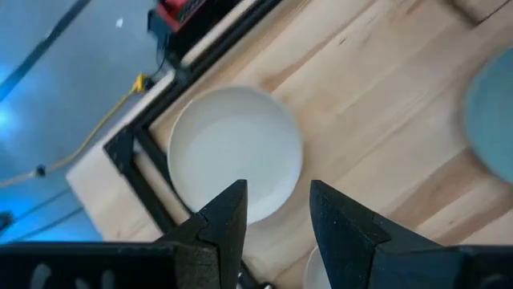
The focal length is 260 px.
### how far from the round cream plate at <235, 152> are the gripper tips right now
Approx. 29.1 cm.

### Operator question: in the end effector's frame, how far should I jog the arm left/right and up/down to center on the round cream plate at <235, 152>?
Left: 4.6 cm, down: 8.9 cm.

